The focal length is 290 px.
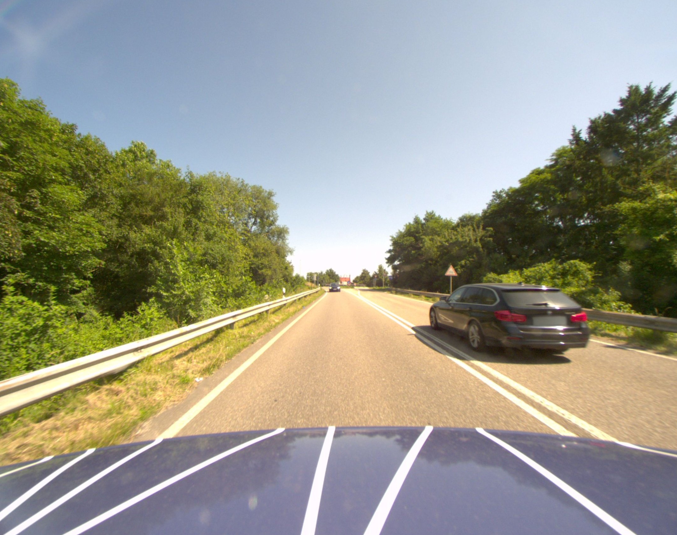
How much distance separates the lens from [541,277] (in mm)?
20271

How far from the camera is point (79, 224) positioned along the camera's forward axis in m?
12.5

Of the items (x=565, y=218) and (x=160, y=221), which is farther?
(x=565, y=218)

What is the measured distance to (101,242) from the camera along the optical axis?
13.3 metres

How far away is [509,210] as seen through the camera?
115ft

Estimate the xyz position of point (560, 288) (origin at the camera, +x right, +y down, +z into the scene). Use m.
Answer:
(13.68, 1.32, 18.03)

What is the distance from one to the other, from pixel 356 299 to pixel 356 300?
1.03 meters

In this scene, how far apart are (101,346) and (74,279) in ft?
22.7

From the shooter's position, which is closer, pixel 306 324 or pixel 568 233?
pixel 306 324

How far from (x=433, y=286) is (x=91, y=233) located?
120 feet

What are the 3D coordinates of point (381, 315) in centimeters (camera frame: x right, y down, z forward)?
(208, 236, 1410)

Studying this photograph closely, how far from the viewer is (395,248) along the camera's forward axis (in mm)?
54414

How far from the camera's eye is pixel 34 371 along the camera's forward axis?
554 cm

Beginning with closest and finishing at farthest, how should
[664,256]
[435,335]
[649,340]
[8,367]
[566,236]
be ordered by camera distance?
[649,340] < [8,367] < [435,335] < [664,256] < [566,236]

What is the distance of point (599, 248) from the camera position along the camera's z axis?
92.4 ft

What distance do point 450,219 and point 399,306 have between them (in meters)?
28.9

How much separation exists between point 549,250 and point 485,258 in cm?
767

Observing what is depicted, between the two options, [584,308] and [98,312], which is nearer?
[584,308]

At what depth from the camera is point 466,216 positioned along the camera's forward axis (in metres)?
41.7

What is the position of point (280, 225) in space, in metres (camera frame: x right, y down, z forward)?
(-8.08, -5.63, 39.70)

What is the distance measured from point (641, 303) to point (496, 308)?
13270 mm

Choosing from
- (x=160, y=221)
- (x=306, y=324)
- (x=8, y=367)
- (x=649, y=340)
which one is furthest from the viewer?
(x=160, y=221)

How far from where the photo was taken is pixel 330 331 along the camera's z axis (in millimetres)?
9418
